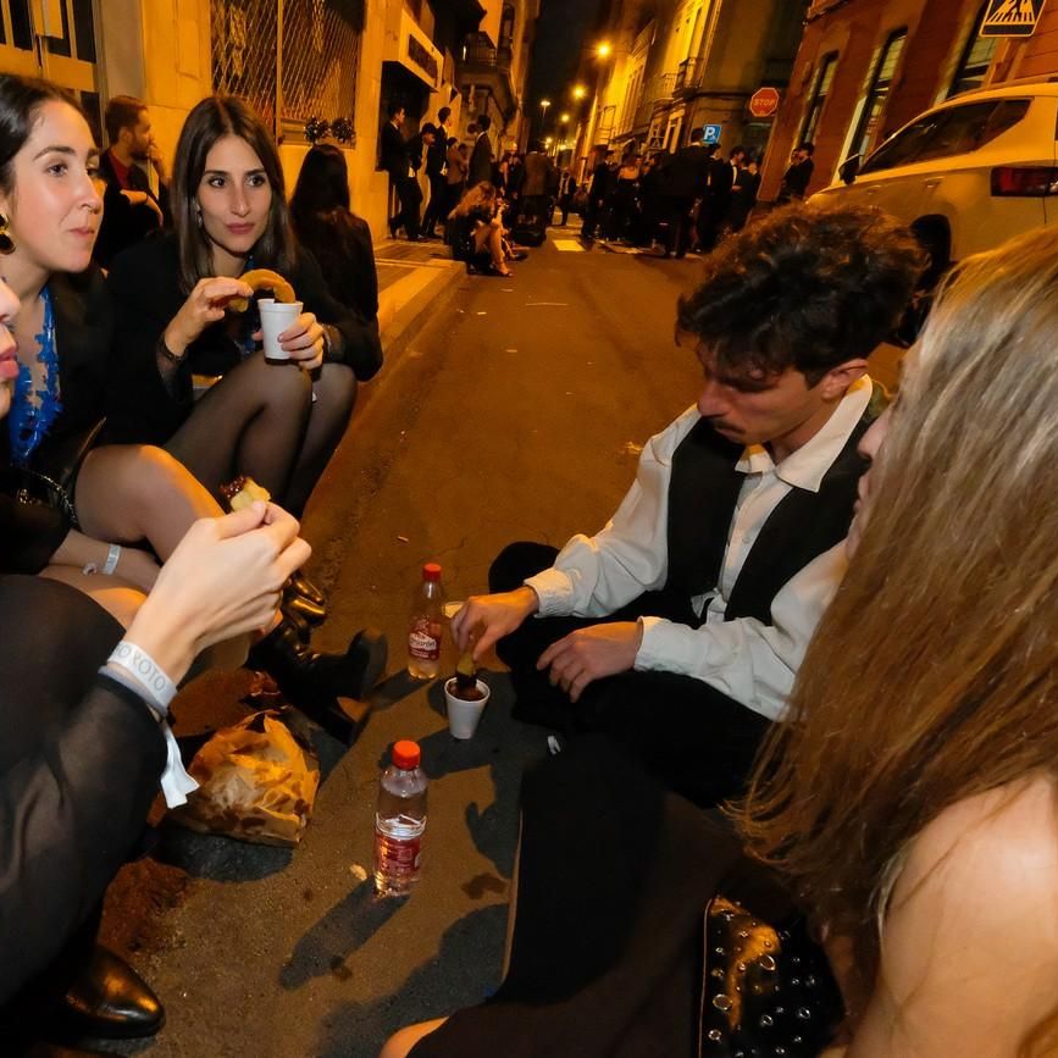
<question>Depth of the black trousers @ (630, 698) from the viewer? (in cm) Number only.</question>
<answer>113.4</answer>
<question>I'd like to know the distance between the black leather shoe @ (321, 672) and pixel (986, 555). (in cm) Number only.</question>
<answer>89.7</answer>
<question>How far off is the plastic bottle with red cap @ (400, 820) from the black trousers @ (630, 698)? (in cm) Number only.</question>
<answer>33.2</answer>
